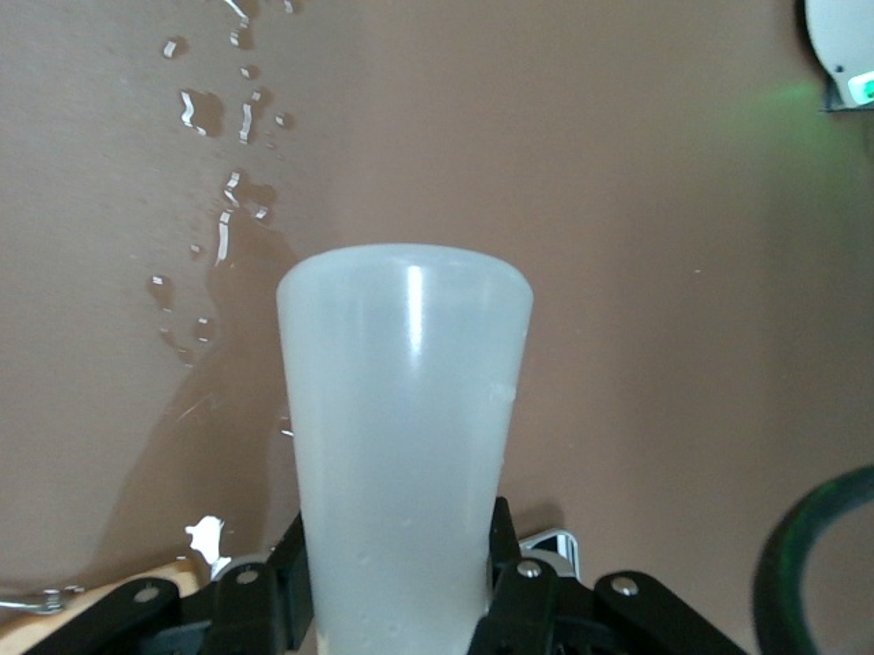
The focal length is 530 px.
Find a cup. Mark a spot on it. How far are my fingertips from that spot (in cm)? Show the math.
Where the fingertips would meet: at (405, 521), depth ≈ 16.4 cm
Cup: at (402, 333), depth ≈ 11.6 cm
Ahead = object depth - fingertip depth = 11.6 - 16.4 = -4.8 cm
Right of the fingertips ≈ 0.3 cm
Down from the fingertips ≈ -5.9 cm
Straight-line distance = √(ahead² + right² + down²) = √((-4.8)² + 0.3² + (-5.9)²) = 7.6 cm
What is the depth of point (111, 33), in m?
0.274
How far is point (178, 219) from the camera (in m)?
0.297
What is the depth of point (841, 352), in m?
0.569
